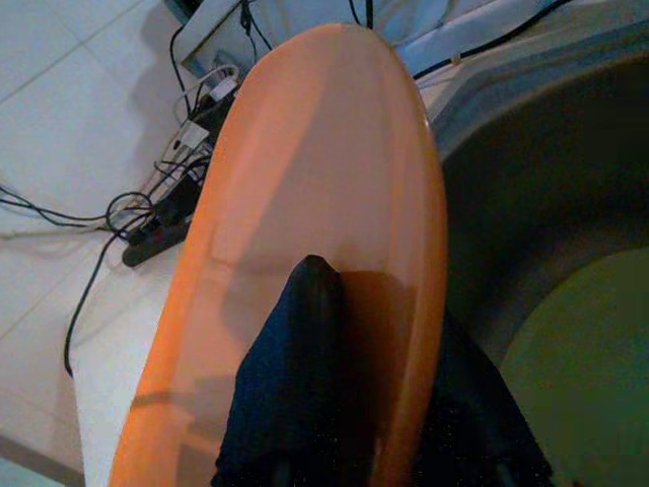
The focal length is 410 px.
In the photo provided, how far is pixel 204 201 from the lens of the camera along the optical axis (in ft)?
0.799

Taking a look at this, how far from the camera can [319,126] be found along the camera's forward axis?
0.142 m

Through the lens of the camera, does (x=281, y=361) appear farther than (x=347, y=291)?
No

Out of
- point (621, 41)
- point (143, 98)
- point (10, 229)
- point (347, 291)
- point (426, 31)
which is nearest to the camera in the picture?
point (347, 291)

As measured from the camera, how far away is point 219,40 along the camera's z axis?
0.728 metres

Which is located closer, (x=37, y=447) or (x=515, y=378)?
(x=515, y=378)

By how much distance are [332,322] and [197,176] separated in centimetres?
62.5

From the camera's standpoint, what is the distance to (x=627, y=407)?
278mm

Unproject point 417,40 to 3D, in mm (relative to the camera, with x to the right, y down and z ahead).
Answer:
(110, -235, 475)

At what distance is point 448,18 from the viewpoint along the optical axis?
1.440 ft

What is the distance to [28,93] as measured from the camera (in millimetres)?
712

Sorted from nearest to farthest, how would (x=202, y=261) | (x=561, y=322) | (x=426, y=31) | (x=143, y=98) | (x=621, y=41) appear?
(x=202, y=261), (x=621, y=41), (x=561, y=322), (x=426, y=31), (x=143, y=98)

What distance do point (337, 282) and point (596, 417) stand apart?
0.993 feet

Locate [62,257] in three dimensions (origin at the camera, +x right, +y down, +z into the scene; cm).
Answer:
(-47.7, 3.3, 73.2)

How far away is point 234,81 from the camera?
2.321 ft

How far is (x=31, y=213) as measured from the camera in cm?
70.5

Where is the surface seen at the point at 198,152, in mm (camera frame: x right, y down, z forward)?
(-229, -157, 732)

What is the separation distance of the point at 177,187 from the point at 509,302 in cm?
48.4

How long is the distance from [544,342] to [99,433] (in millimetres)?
399

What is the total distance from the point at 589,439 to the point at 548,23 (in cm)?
34.9

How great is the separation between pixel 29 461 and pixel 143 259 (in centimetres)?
43.5

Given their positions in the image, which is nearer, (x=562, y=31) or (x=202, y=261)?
(x=202, y=261)

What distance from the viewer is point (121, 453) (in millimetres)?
205
